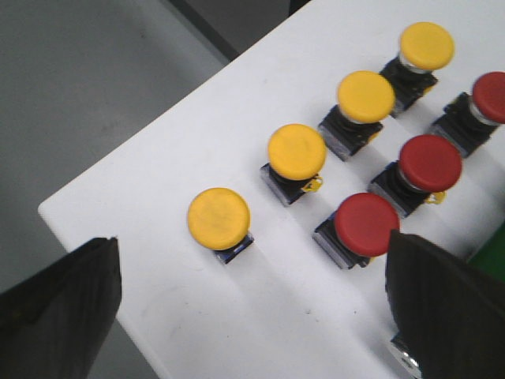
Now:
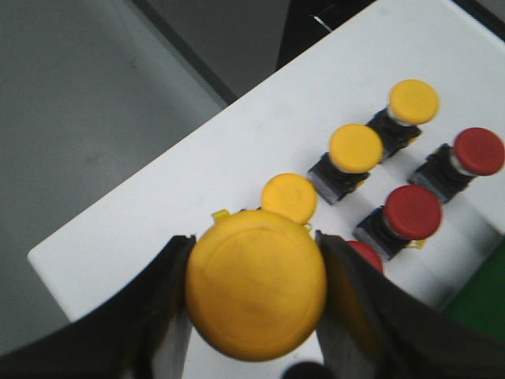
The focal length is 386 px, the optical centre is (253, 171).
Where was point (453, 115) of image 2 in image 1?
[475, 65]
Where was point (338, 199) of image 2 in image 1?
[350, 154]
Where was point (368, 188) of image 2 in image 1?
[383, 143]
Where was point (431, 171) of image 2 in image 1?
[449, 123]
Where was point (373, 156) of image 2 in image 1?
[385, 104]
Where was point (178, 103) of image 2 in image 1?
[189, 73]
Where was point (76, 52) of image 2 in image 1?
[84, 23]
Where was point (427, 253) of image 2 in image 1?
[447, 210]
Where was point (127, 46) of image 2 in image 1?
[135, 16]
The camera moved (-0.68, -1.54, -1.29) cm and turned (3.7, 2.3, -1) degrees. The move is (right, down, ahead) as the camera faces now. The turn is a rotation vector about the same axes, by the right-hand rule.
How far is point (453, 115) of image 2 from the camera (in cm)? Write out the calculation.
In image 1: (475, 65)
Lens distortion: small
Without the rotation = (475, 65) rotated by (-3.7, -2.3, 1) degrees = (453, 97)
Shift in y = 97 - 115 = -18 px
Pixels from centre = 97 - 171 = -74 px
Depth = (focal length × move down - pixels from centre × move ahead) / shift = (386 × (-1.54) - (-74) × (-1.29)) / (-18) = (-594.44 - 95.46) / (-18) = -689.9 / (-18) = 38.3 cm
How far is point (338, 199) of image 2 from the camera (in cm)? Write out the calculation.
In image 1: (350, 154)
Lens distortion: small
Without the rotation = (350, 154) rotated by (-3.7, -2.3, 1) degrees = (334, 181)
Shift in y = 181 - 199 = -18 px
Pixels from centre = 181 - 171 = 10 px
Depth = (focal length × move down - pixels from centre × move ahead) / shift = (386 × (-1.54) - 10 × (-1.29)) / (-18) = (-594.44 - (-12.9)) / (-18) = -581.54 / (-18) = 32.3 cm
